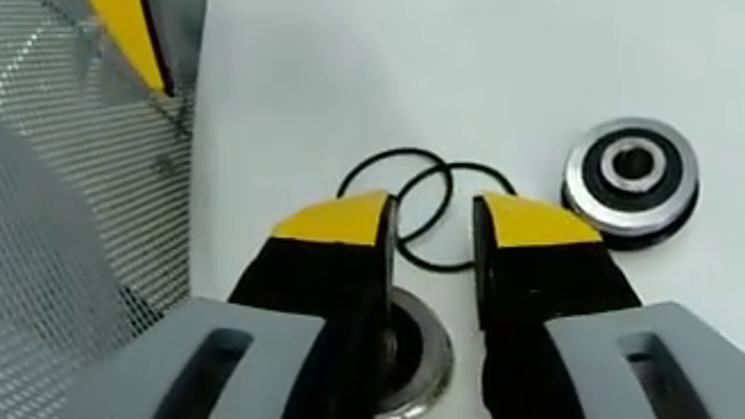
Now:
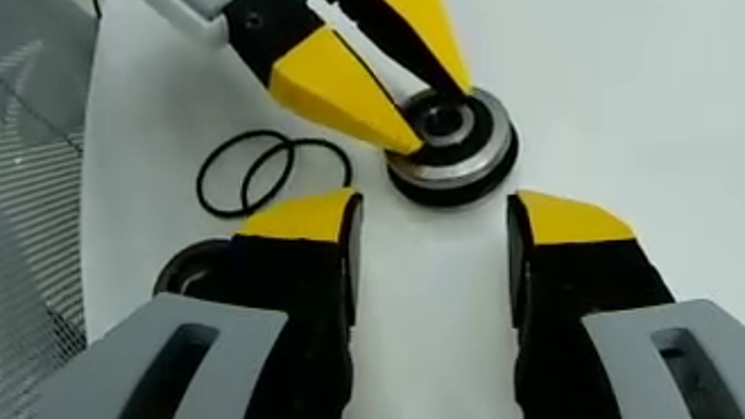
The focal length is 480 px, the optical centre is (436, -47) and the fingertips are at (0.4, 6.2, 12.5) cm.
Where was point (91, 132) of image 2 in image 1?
[203, 119]
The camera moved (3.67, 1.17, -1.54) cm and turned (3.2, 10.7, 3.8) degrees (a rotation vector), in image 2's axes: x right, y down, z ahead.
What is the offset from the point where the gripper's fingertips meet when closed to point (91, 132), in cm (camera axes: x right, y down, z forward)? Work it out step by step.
Match in image 1: (203, 119)
Lens distortion: too large to triangulate
Depth by eye ≈ 18.5 cm
Right of the camera ≈ -17.5 cm
Down from the camera ≈ 9.1 cm
From the fingertips = (right, down, depth) − fingertips = (-17.5, 9.1, 18.5) − (0.4, 6.2, 12.5) = (-17.9, 2.9, 6.0) cm
Between the fingers? no
